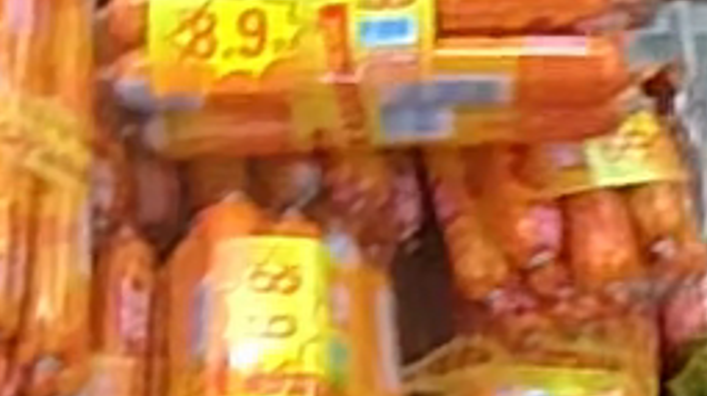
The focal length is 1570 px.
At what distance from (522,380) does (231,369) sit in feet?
0.391

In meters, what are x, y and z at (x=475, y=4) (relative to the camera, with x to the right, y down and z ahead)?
(0.036, -0.058, 0.473)

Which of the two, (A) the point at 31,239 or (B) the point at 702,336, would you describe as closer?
(A) the point at 31,239

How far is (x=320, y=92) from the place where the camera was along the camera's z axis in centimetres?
47.9

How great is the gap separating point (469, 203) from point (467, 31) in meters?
0.068

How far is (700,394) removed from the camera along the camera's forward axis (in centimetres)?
55.7

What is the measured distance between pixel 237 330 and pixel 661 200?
0.490ft

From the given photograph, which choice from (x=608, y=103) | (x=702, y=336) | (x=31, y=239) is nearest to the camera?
(x=31, y=239)

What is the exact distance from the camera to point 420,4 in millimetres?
473

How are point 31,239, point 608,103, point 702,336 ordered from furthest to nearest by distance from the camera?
point 702,336 > point 608,103 > point 31,239

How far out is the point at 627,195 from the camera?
1.662ft

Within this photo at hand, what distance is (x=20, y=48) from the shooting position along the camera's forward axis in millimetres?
458

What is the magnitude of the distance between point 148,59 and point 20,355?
10.8cm

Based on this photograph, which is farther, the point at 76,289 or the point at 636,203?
the point at 636,203

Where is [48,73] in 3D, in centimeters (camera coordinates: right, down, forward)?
(-9.1, -3.7, 46.2)

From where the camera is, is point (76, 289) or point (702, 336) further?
point (702, 336)

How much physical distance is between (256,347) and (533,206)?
10.8 centimetres

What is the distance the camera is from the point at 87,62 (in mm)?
483

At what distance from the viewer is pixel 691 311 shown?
57.6 cm

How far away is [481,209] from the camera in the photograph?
0.513m

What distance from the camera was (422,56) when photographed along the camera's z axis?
471 mm

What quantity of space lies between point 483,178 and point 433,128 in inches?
1.45

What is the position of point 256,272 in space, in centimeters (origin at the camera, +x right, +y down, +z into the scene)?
(-2.9, 2.2, 46.1)
